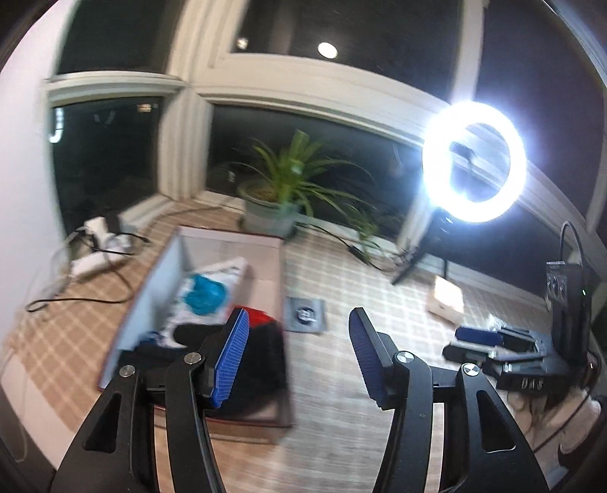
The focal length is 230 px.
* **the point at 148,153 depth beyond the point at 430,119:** 3.4 in
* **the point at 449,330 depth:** 16.7 in
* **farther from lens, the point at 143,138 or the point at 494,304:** the point at 494,304
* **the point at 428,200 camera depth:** 21.2 in
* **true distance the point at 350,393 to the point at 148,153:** 28.4 in
